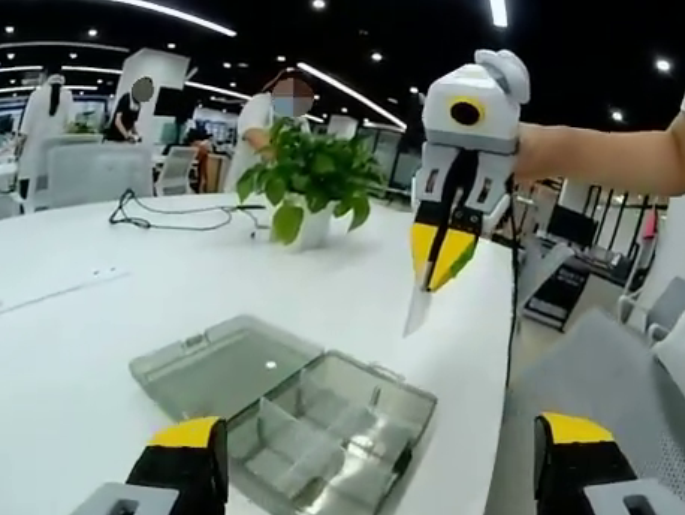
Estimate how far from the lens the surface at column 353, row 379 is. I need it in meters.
It's roughly 0.29 meters from the lens.
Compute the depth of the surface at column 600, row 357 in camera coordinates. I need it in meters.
Roughly 0.23 meters from the viewpoint.
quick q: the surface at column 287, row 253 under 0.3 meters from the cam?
no
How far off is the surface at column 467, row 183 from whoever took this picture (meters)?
It's 0.25 meters away.
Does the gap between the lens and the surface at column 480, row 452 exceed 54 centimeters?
no
